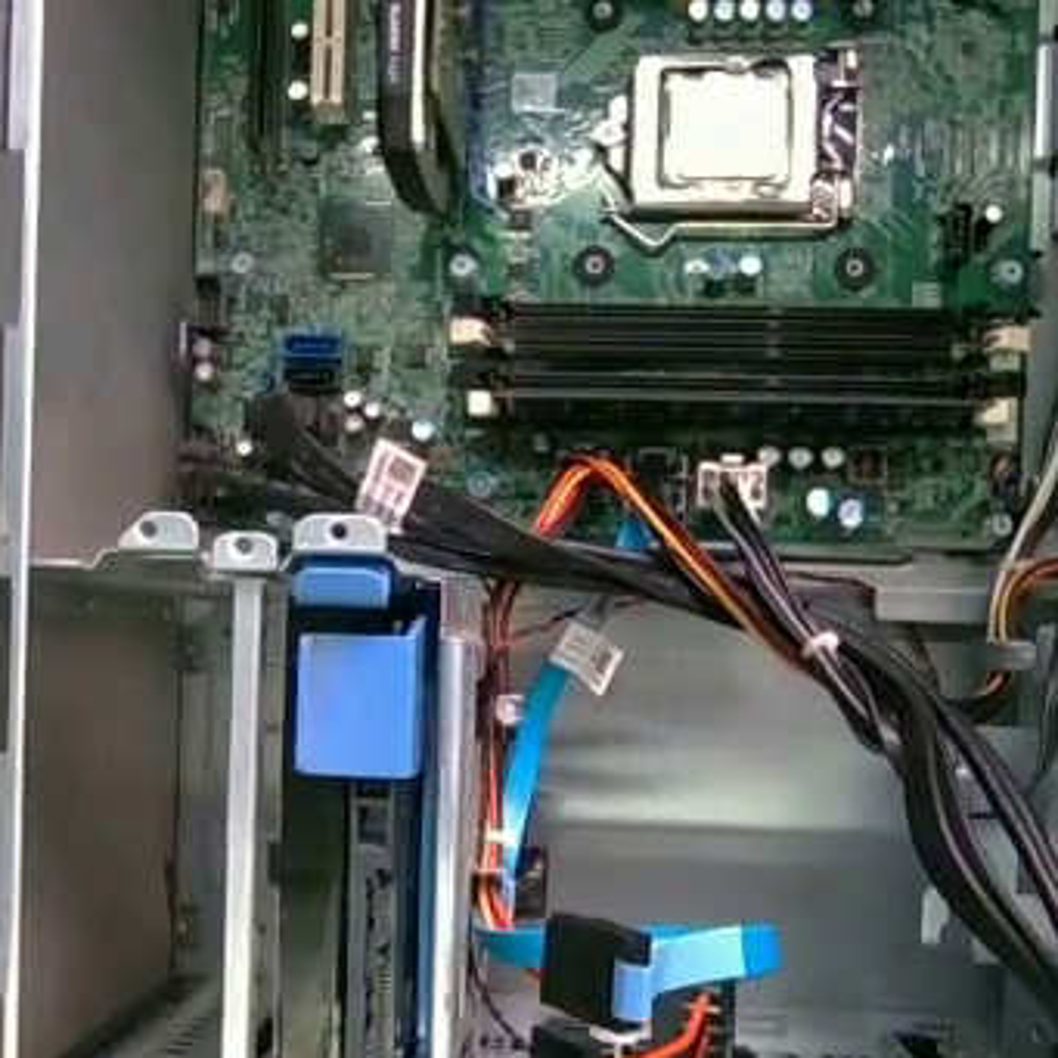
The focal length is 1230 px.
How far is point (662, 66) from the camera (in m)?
0.356
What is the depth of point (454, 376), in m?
0.351
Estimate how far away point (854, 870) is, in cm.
37.6
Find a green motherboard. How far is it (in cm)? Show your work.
Location: (687, 212)
Edges: (199, 221), (1030, 242)
Size in the image = sqrt((1030 - 199)^2 + (242 - 221)^2) = 831 px
True size ≈ 24.5 cm
Depth = focal length * true size / size in the image = 1230 * 24.5 / 831 = 36.3 cm
